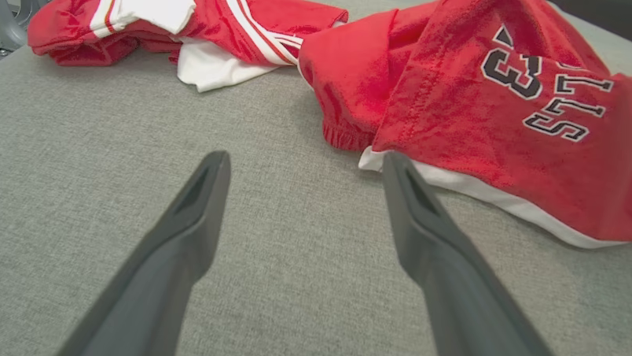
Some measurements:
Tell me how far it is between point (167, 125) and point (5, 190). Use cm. Approx. 9.5 cm
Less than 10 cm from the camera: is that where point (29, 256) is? No
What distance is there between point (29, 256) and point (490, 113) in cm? Approx. 23.9 cm
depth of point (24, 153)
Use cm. Approx. 21.6 cm
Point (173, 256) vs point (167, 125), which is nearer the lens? Point (173, 256)
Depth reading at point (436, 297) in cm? Approx. 7.6 cm
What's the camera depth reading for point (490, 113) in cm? Approx. 19.5 cm
